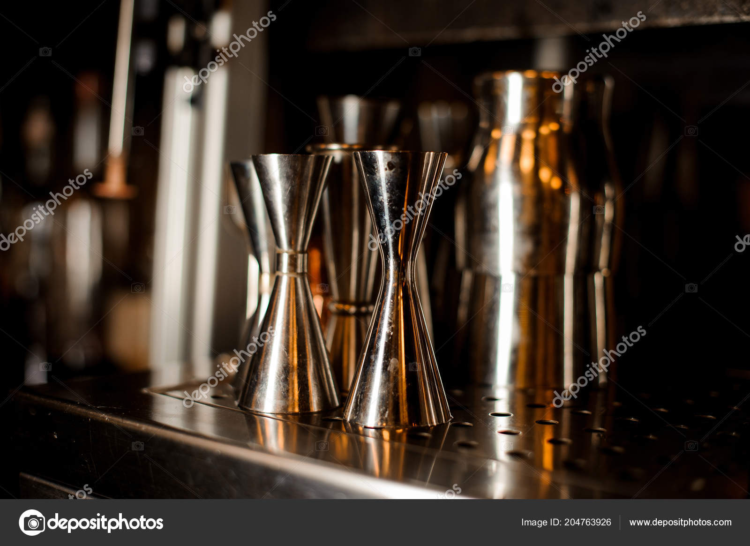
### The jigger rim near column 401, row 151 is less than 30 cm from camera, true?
nope

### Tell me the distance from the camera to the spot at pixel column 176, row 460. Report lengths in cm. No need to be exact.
Depth: 45 cm.

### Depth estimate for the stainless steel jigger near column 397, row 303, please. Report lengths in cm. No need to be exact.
Around 47 cm.

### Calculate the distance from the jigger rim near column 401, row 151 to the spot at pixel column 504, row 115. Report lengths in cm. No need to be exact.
Best guess: 14 cm.

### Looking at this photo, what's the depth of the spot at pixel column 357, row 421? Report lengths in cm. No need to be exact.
About 47 cm.

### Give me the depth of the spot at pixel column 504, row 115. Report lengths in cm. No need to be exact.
Roughly 57 cm.

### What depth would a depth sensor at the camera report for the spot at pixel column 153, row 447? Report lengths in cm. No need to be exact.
About 46 cm.

